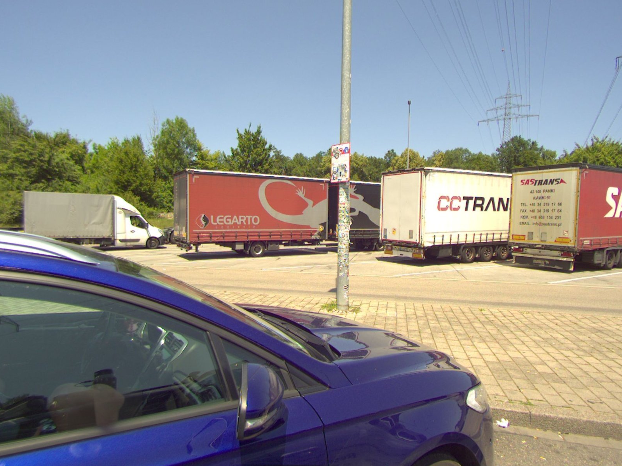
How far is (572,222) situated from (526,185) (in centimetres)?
229

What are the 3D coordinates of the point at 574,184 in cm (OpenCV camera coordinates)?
(967, -172, 1459)

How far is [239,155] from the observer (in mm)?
43505

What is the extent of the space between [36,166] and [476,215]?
3754 centimetres

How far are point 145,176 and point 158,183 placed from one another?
125 inches

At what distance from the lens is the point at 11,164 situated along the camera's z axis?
34.9m

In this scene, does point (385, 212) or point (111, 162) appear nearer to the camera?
point (385, 212)

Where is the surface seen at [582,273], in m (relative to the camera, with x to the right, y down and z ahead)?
(9.68, 1.41, 14.17)

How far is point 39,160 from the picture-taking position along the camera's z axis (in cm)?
3435

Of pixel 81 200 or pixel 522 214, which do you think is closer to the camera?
pixel 522 214

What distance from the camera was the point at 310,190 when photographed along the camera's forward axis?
20.7m

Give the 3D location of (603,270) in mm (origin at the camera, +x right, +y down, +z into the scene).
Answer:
(11264, 1371, 15304)

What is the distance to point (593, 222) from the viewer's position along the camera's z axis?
15550 mm

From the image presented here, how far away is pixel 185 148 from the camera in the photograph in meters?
40.6

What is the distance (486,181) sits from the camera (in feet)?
60.0

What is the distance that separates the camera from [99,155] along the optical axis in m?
41.1

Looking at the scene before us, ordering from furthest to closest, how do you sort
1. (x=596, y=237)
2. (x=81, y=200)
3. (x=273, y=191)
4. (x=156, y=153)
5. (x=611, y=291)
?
(x=156, y=153)
(x=81, y=200)
(x=273, y=191)
(x=596, y=237)
(x=611, y=291)

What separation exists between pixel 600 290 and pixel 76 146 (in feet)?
157

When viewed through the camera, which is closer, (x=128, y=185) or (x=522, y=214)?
(x=522, y=214)

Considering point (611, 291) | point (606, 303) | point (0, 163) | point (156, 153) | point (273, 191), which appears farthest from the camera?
point (156, 153)

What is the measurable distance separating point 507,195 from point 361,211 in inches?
319

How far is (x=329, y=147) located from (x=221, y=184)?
12.2 meters

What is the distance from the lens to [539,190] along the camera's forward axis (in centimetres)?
1574
